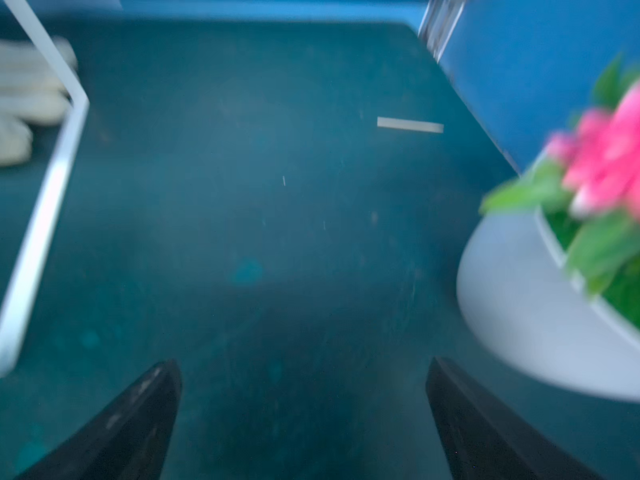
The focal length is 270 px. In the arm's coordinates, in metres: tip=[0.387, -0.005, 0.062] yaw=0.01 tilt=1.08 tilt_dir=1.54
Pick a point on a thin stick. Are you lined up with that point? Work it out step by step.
Thin stick: pixel (409, 124)
Going straight down, the gripper lands at: (292, 397)
Offset right in the picture ≈ 0.106 m
Offset up in the picture ≈ 0.214 m
Picture right, in the arm's axes = (cos(yaw), sin(yaw)) = (cos(0.01), sin(0.01)) = (1.000, 0.010)
Picture up, in the arm's axes = (-sin(yaw), cos(yaw)) = (-0.010, 1.000)
Move = offset right × picture right + offset up × picture up = 0.106 × (1.000, 0.010) + 0.214 × (-0.010, 1.000) = (0.104, 0.215) m
Target = tip + move = (0.387, -0.005) + (0.104, 0.215) = (0.491, 0.210) m
Distance to move = √(0.104² + 0.215²) = 0.239 m
Lined up (within 0.02 m)? 0.239 ≥ 0.02, so no
